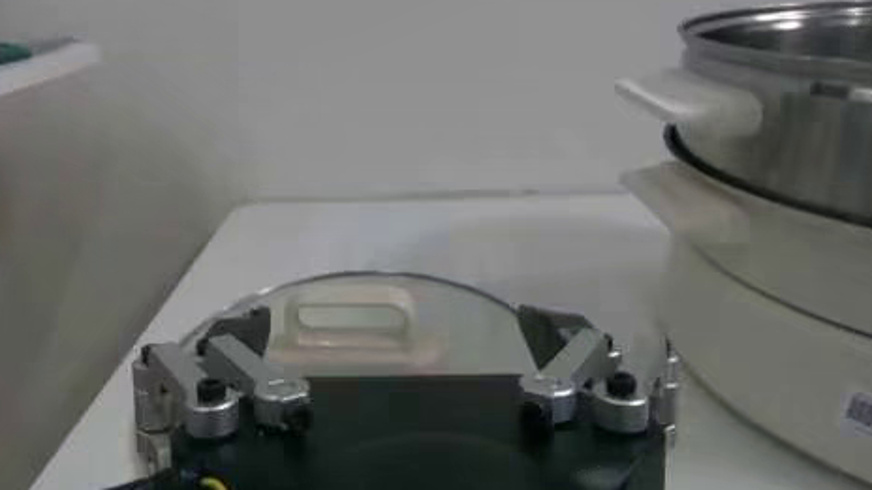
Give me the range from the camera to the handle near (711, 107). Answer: Approximately 31.6 centimetres.
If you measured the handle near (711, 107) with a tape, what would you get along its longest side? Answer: around 8.6 centimetres
